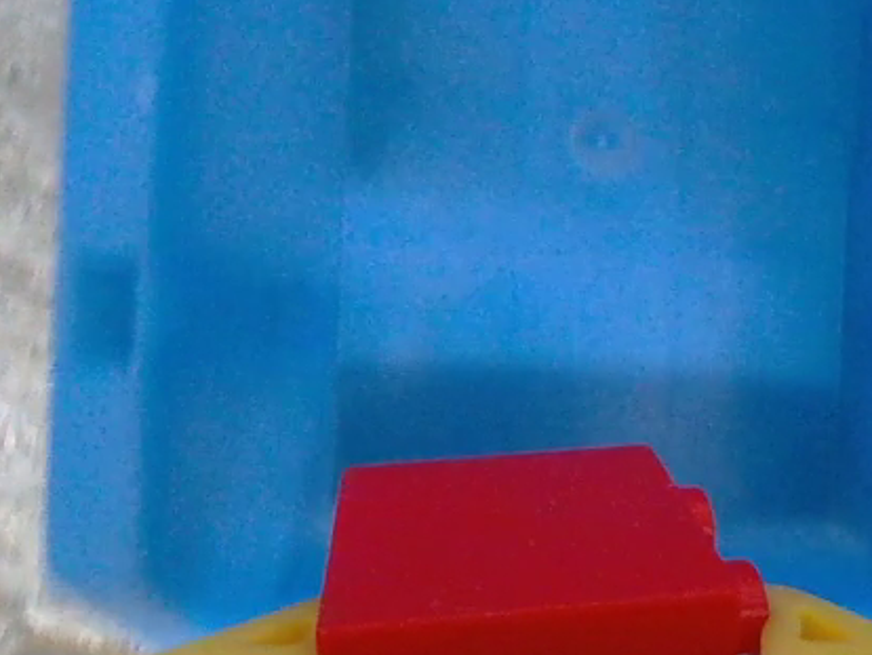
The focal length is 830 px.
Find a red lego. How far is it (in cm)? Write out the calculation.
Pixel: (533, 626)
Opposite edges: (319, 643), (759, 643)
Size in pixels = 759 - 319 = 440 px
True size ~ 3.8 cm
Distance = focal length * true size / size in pixels = 830 * 3.8 / 440 = 7.2 cm
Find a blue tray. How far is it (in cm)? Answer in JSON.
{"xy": [759, 152], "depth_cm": 20.7}
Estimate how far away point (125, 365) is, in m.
0.09
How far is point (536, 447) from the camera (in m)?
0.20
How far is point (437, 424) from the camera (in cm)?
20.2
